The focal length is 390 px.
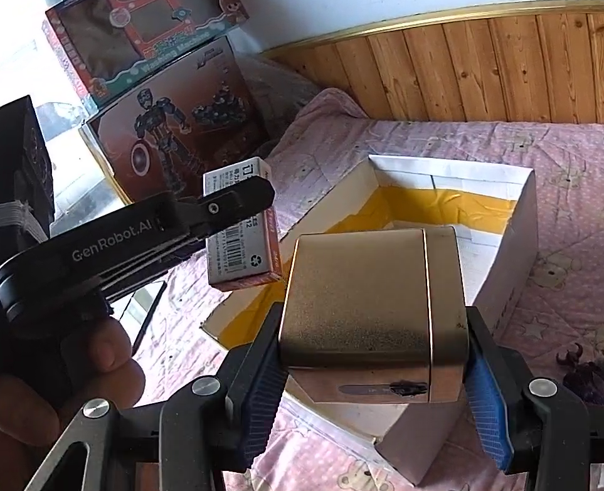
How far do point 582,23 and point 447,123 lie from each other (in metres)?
0.350

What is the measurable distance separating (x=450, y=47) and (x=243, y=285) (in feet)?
2.126

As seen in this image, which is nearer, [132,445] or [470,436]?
[132,445]

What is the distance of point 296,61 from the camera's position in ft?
2.961

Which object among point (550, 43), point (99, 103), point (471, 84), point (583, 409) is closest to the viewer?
point (583, 409)

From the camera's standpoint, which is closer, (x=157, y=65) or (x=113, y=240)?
(x=113, y=240)

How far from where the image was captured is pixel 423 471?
0.275 m

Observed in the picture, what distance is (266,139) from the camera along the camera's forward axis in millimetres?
1042

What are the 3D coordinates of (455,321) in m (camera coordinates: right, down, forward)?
(0.040, 0.021, 0.096)

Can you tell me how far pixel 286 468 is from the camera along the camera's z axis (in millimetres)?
342

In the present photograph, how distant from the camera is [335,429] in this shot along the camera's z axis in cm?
24.9

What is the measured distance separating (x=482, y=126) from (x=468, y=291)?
0.399 meters

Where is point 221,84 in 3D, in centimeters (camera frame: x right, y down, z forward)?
(-21.9, -40.1, 91.2)

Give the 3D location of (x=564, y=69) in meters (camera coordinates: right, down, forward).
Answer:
(0.436, -0.298, 0.492)

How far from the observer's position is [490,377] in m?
0.079

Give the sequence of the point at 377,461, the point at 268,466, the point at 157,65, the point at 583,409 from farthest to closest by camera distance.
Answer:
the point at 157,65 → the point at 268,466 → the point at 377,461 → the point at 583,409

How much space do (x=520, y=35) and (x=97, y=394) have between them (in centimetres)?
72.0

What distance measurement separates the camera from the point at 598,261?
34.2cm

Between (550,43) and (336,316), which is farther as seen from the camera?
(550,43)

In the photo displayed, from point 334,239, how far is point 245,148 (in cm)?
93.4

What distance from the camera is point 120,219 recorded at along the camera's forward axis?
0.133 m

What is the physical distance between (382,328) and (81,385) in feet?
0.450

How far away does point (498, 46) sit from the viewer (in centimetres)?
55.1
